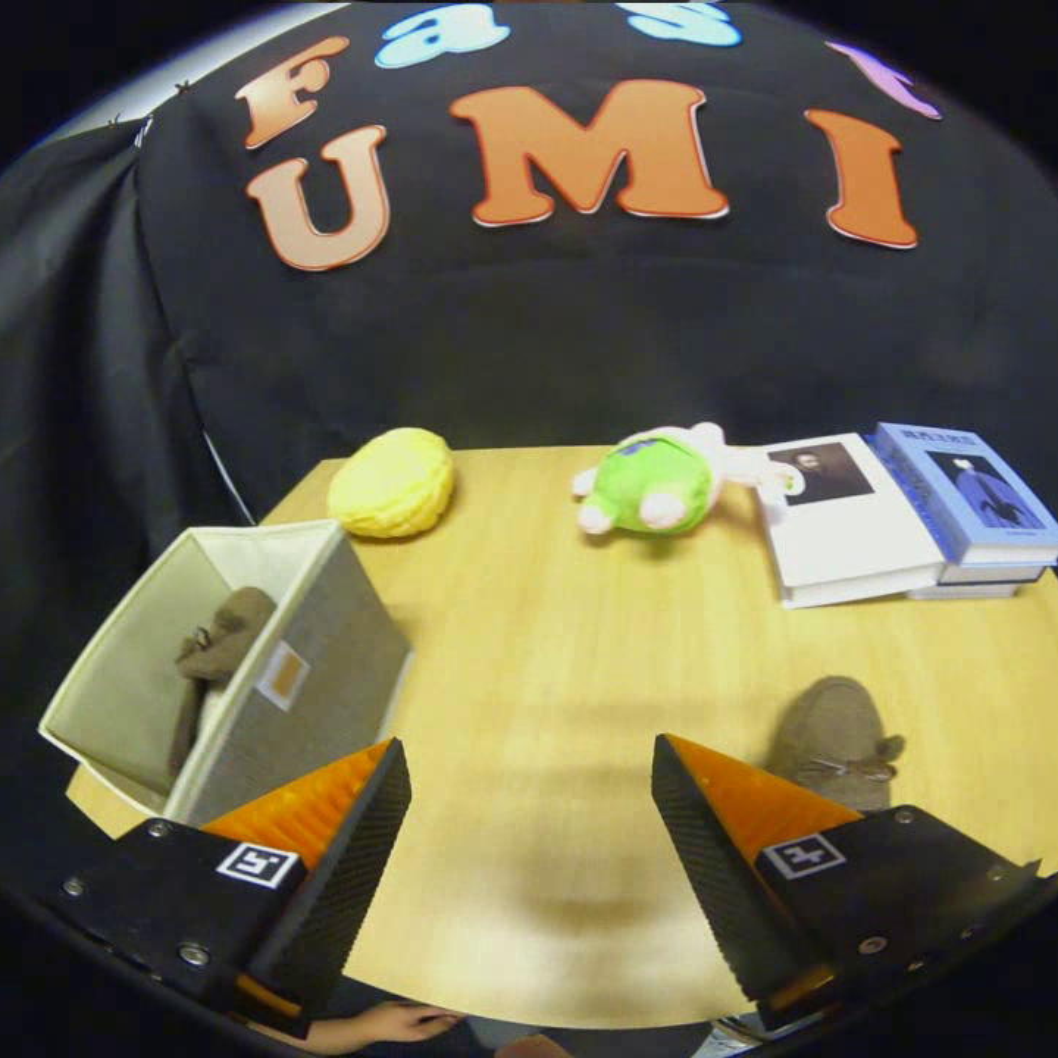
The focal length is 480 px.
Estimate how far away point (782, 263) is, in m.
0.46
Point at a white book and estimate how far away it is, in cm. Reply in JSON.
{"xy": [851, 545], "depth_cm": 36.6}
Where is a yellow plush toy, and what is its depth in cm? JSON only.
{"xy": [388, 494], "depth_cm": 51.2}
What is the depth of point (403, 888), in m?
0.25
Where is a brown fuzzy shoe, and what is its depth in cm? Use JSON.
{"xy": [832, 754], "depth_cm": 20.3}
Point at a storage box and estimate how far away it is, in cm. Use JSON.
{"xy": [297, 714], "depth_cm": 25.5}
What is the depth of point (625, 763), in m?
0.31
